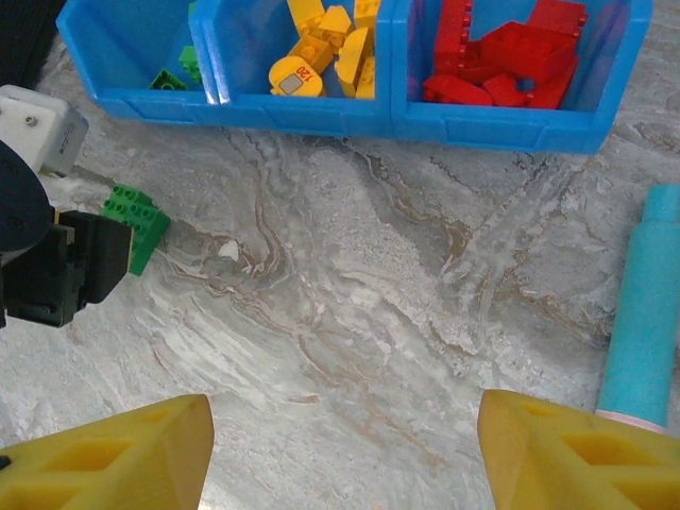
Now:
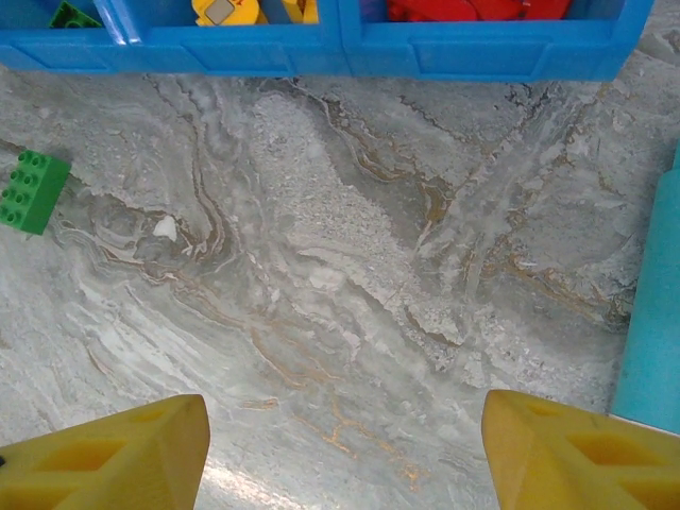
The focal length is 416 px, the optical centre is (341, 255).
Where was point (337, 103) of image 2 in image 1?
[378, 159]
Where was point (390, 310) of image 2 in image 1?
[417, 325]
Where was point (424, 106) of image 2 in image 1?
[448, 166]
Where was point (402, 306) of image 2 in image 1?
[427, 322]
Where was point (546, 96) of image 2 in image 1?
[545, 163]
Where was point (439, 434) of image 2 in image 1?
[456, 428]
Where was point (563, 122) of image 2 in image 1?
[558, 184]
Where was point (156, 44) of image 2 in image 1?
[242, 105]
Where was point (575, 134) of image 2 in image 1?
[567, 193]
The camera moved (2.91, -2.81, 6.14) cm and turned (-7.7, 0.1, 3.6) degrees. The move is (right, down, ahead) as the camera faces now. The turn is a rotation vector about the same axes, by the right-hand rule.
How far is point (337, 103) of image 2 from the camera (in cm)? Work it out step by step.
Same point in image 1: (378, 159)
Lens distortion: small
With the camera's turn undone = (378, 159) rotated by (7.7, -0.1, -3.6) degrees = (371, 96)
Shift in x = 371 - 337 = 34 px
Pixels from centre = 371 - 341 = 30 px
Depth = (focal length × move right - pixels from centre × move ahead) / shift = (416 × 2.91 - 30 × 6.14) / 34 = (1210.56 - 184.2) / 34 = 1026.36 / 34 = 30.2 cm
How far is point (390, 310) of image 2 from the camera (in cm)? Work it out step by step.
Same point in image 1: (417, 325)
Lens distortion: small
With the camera's turn undone = (417, 325) rotated by (7.7, -0.1, -3.6) degrees = (418, 264)
Shift in y = 264 - 310 = -46 px
Pixels from centre = 264 - 255 = 9 px
Depth = (focal length × move down - pixels from centre × move ahead) / shift = (416 × (-2.81) - 9 × 6.14) / (-46) = (-1168.96 - 55.26) / (-46) = -1224.22 / (-46) = 26.6 cm
